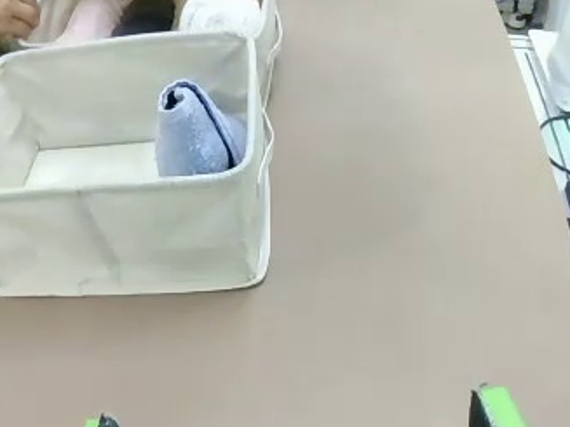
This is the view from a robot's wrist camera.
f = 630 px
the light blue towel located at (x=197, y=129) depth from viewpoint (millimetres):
480
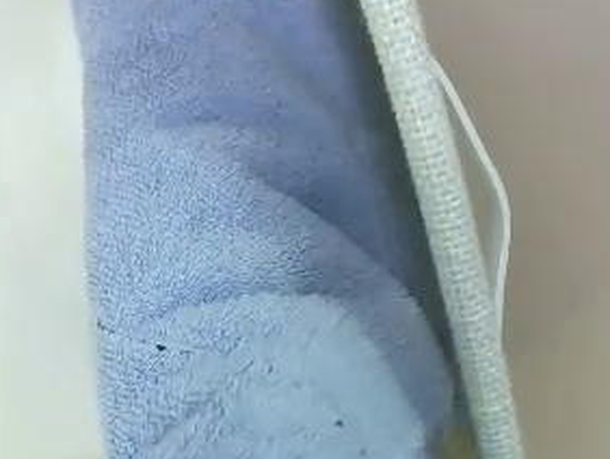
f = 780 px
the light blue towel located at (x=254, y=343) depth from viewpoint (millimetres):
133
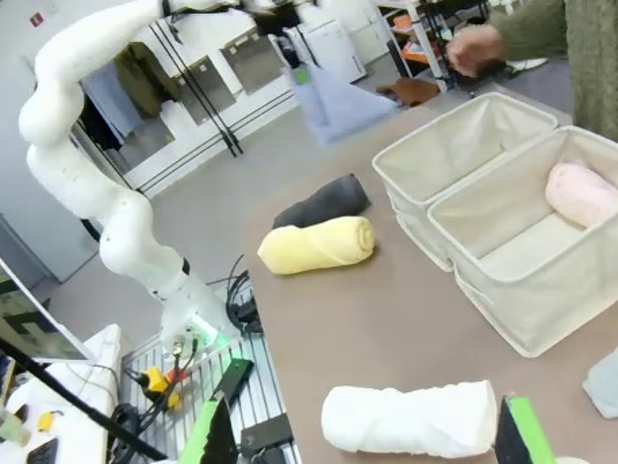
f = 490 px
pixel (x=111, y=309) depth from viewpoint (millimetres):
3381
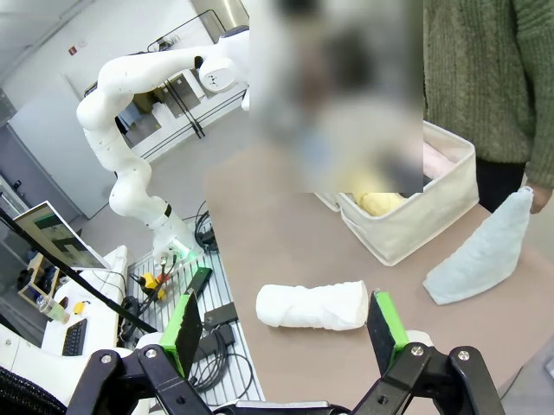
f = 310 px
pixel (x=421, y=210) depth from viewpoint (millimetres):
549
